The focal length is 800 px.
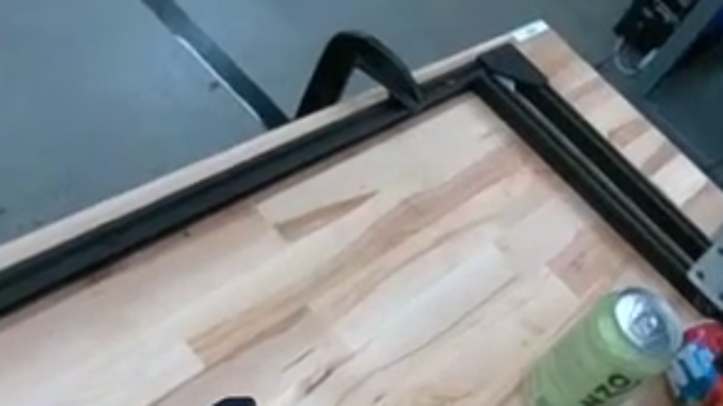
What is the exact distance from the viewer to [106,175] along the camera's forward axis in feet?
5.013

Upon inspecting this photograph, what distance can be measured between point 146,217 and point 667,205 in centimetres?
51.6

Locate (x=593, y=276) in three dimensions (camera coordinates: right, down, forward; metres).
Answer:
(0.214, 0.067, 0.717)

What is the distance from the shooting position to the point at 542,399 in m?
0.571

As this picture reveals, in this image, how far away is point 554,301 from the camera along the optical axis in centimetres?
67.8

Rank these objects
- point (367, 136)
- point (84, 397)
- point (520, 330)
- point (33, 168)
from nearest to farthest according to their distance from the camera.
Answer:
point (84, 397) < point (520, 330) < point (367, 136) < point (33, 168)

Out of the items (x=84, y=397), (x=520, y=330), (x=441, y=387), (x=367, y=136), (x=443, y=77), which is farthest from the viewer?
(x=443, y=77)

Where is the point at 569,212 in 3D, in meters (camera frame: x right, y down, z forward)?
(0.203, 0.010, 0.766)

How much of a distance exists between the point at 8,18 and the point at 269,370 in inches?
54.93

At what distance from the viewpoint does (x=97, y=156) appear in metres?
1.548

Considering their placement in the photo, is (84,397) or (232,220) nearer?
(84,397)

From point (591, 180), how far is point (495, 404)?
29.3 centimetres

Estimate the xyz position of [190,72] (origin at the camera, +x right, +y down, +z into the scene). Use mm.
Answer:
(-359, -272, 1788)

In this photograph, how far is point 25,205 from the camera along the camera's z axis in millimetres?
1422

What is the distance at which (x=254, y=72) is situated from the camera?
1.863 meters

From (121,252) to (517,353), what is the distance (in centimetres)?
30.6

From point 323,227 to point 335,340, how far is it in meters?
0.099

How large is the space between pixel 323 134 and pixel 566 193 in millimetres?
261

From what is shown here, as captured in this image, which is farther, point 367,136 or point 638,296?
point 367,136

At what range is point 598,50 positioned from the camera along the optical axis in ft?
8.454

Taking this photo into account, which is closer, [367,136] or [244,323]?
[244,323]

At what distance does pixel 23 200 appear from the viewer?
4.681 feet

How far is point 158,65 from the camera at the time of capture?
1.763 meters
